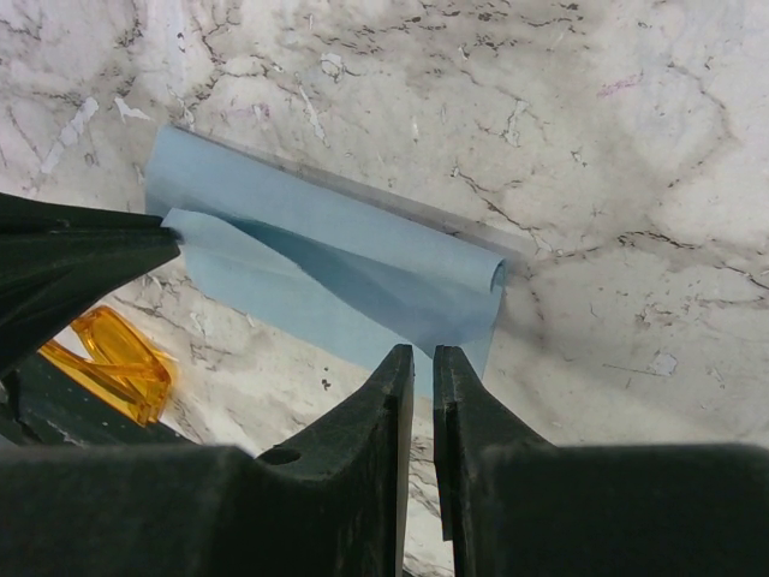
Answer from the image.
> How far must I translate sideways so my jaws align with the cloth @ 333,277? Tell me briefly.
Close to 0.032 m left.
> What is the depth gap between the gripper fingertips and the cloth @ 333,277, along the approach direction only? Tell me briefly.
Looks like 0.036 m.
